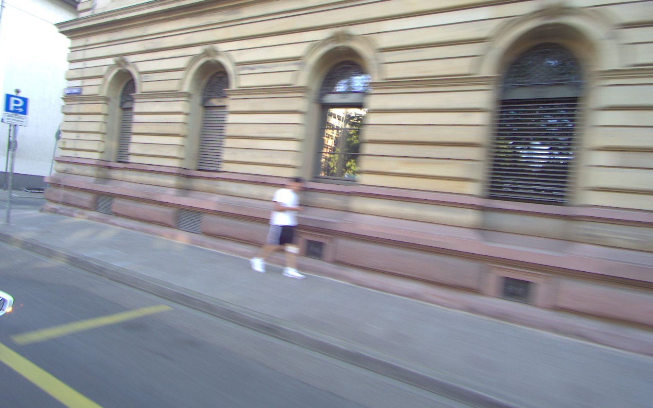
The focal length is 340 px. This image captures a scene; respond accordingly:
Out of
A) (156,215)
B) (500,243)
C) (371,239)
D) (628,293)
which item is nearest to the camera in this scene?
(628,293)

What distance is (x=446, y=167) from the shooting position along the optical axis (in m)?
5.47

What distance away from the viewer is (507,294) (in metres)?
5.08

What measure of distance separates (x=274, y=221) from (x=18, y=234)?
5876mm

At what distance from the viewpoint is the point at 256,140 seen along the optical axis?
735 centimetres

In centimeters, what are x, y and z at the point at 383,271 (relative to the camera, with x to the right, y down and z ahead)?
(96, 96, 574)

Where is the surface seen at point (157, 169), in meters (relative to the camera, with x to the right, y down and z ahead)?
(-4.35, -1.08, 8.56)

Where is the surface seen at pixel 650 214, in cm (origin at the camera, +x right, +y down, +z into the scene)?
(422, 2, 440)

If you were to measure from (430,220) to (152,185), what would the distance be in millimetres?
7096

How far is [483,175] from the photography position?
17.4ft

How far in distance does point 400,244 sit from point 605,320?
289cm

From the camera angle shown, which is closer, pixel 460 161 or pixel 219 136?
pixel 460 161

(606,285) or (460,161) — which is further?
(460,161)

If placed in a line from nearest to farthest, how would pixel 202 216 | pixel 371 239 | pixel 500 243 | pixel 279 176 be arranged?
1. pixel 500 243
2. pixel 371 239
3. pixel 279 176
4. pixel 202 216

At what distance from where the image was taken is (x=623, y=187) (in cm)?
446

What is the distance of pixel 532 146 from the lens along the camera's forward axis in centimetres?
548

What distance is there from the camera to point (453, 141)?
17.9 ft

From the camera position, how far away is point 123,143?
1018cm

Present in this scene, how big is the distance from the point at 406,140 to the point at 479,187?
4.61 ft

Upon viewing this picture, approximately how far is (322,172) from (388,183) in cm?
225

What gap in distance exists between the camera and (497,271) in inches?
200

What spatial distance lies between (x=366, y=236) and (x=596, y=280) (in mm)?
3285

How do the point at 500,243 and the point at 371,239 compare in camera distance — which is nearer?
the point at 500,243
